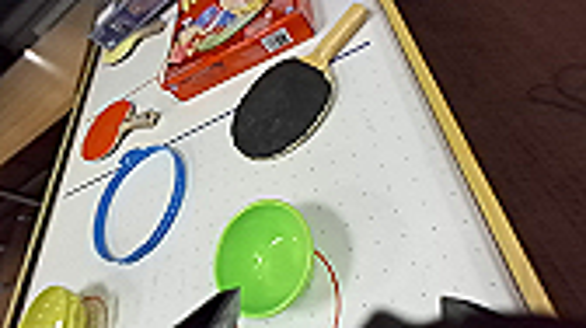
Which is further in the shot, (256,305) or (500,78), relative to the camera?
(500,78)

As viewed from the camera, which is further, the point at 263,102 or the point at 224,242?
the point at 263,102

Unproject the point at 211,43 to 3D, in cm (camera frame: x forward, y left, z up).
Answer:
(51.6, 13.3, 19.7)

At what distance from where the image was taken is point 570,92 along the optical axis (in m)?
0.91

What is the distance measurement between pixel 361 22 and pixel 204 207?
331 mm

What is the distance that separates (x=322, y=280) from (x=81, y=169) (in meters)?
0.64

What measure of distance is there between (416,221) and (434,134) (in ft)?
0.30

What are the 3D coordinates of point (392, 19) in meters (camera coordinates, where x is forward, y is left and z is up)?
(0.391, -0.124, 0.180)

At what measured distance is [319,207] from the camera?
1.127ft

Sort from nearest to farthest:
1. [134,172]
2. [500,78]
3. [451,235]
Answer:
1. [451,235]
2. [134,172]
3. [500,78]

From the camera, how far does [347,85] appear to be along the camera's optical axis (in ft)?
1.31

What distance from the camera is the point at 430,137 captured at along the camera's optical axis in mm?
312

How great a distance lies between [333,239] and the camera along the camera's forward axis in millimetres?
319

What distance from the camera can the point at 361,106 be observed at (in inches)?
14.68

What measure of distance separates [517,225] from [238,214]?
2.815 feet

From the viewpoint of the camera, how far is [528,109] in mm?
949

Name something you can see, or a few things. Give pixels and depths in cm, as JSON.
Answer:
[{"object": "yellow bowl", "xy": [54, 312], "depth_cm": 46.1}, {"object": "green bowl", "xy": [259, 256], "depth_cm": 34.4}]

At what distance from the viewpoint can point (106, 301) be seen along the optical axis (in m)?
0.46
